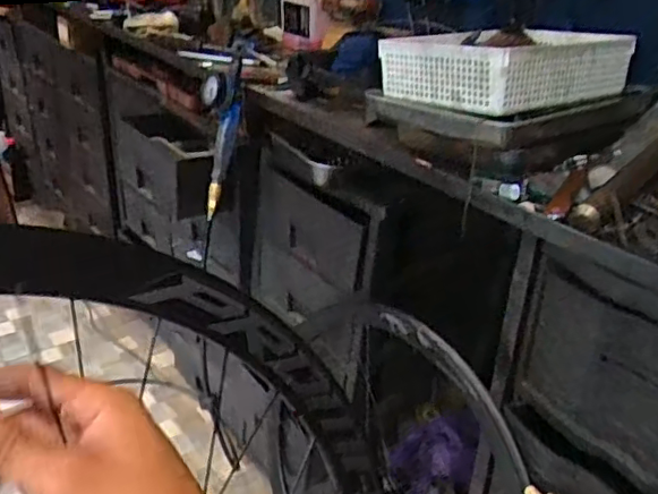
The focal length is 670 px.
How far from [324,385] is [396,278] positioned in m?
0.58

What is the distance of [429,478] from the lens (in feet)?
3.93

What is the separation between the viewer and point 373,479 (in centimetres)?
52.5

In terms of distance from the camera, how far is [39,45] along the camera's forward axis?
7.216 feet

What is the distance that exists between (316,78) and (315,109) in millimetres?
67

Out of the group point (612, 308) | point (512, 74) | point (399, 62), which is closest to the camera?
point (612, 308)

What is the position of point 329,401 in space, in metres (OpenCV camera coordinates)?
(0.000, 0.114, 0.490)

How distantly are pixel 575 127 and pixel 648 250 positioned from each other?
26.8 cm

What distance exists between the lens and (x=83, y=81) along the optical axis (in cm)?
198.3

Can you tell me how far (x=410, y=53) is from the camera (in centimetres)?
93.5

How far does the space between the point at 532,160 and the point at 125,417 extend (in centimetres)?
72.2

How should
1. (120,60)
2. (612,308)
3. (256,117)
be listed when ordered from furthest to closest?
(120,60) → (256,117) → (612,308)

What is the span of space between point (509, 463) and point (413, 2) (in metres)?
0.94

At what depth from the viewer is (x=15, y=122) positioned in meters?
2.65

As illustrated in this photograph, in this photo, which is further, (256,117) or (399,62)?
(256,117)

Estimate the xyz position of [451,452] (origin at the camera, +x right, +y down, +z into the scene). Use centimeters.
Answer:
(22.3, 37.4, 120.3)

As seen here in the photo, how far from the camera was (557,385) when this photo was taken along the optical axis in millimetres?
848

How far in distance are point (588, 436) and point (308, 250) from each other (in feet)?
1.98

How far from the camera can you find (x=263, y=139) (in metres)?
1.29

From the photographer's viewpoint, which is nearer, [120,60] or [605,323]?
[605,323]

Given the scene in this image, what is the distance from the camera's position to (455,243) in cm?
91.8

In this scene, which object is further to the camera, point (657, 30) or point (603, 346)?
point (657, 30)

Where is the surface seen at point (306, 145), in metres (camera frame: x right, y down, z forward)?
(-0.043, -0.193, 1.268)
